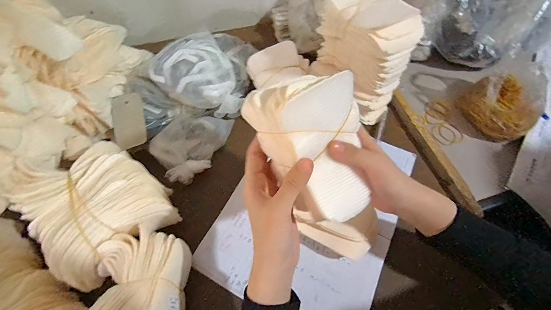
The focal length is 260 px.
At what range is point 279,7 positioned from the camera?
0.610m

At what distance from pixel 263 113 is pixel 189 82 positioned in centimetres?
28.9

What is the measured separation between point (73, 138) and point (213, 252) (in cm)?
28.7

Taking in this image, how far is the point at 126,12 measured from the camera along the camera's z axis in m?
0.534

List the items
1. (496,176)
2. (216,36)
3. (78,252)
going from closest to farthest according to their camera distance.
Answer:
(78,252)
(496,176)
(216,36)

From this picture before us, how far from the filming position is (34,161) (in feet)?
1.146

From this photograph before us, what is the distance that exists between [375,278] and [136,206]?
0.342 m

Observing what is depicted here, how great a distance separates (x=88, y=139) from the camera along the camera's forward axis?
431 mm

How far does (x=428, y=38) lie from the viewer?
0.513 metres

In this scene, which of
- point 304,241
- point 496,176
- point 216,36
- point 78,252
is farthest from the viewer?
point 216,36

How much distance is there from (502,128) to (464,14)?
0.730ft

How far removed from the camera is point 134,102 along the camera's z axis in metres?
0.454

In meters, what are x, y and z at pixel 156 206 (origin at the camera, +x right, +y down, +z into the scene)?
(-0.156, 0.067, 0.338)

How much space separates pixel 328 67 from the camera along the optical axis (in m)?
0.490

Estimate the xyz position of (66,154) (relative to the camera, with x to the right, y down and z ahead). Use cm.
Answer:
(-33.0, 0.0, 40.6)

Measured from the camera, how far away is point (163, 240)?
324 mm

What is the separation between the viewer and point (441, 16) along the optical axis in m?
0.488

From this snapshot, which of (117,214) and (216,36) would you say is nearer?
(117,214)

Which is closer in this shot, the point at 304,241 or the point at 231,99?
the point at 304,241

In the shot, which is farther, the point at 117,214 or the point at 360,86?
the point at 360,86

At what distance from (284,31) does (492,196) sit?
0.527m

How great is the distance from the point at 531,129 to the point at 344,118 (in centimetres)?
43.5

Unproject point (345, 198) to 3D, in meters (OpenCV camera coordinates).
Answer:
(0.071, 0.044, 0.262)
